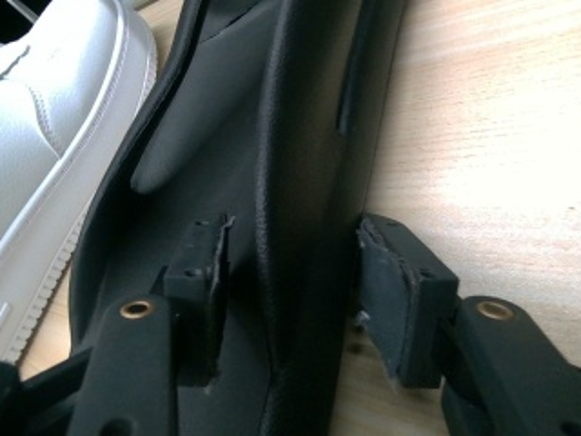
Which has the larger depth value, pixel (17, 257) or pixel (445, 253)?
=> pixel (17, 257)
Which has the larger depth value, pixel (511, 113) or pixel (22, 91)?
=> pixel (22, 91)
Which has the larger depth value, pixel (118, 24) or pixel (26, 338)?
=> pixel (118, 24)
